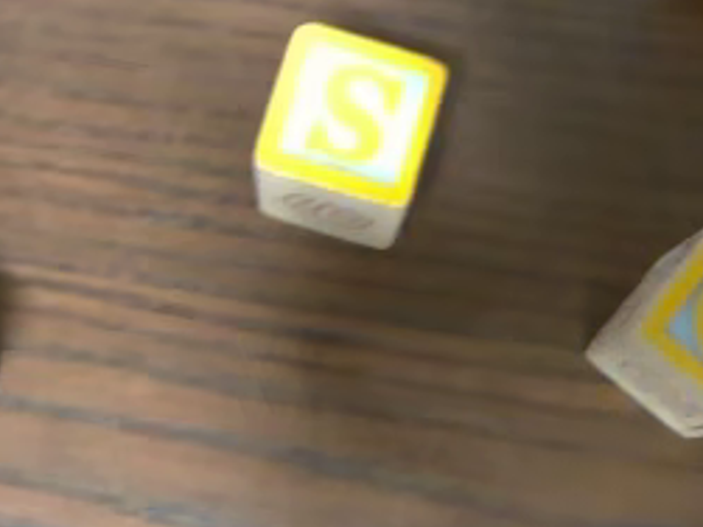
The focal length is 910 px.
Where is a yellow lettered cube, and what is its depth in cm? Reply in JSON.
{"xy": [357, 99], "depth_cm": 16.8}
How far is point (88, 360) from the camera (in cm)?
19.1
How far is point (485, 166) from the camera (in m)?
0.198
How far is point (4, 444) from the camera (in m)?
0.188
